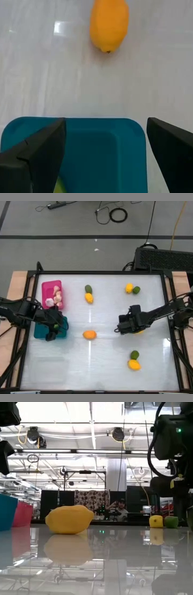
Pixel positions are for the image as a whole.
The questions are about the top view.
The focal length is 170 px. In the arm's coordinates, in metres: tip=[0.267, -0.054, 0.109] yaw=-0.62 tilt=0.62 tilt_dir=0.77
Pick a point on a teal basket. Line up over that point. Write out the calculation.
Teal basket: pixel (100, 155)
Where the gripper would land: (88, 136)
Gap right in the picture ≈ 0.015 m
Gap up in the picture ≈ -0.023 m
Picture right, in the arm's axes = (cos(yaw), sin(yaw)) = (cos(-0.62), sin(-0.62)) = (0.814, -0.581)
Picture up, in the arm's axes = (-sin(yaw), cos(yaw)) = (0.581, 0.814)
Move = gap right · picture right + gap up · picture up = 0.015 · (0.814, -0.581) + (-0.023) · (0.581, 0.814) = (-0.001, -0.027) m
Goal = tip + move = (0.267, -0.054) + (-0.001, -0.027) = (0.266, -0.081) m
Distance to move = √((-0.001)² + (-0.027)²) = 0.027 m
Lined up before the move (within 0.02 m)? 0.027 ≥ 0.02, so no
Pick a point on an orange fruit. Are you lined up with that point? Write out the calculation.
Orange fruit: pixel (109, 24)
Where the gripper would land: (88, 136)
Gap right in the picture ≈ 0.019 m
Gap up in the picture ≈ 0.125 m
Picture right, in the arm's axes = (cos(yaw), sin(yaw)) = (cos(-0.62), sin(-0.62)) = (0.814, -0.581)
Picture up, in the arm's axes = (-sin(yaw), cos(yaw)) = (0.581, 0.814)
Move = gap right · picture right + gap up · picture up = 0.019 · (0.814, -0.581) + 0.125 · (0.581, 0.814) = (0.088, 0.091) m
Goal = tip + move = (0.267, -0.054) + (0.088, 0.091) = (0.355, 0.037) m
Distance to move = √(0.088² + 0.091²) = 0.127 m
Lined up (within 0.02 m)? 0.127 ≥ 0.02, so no
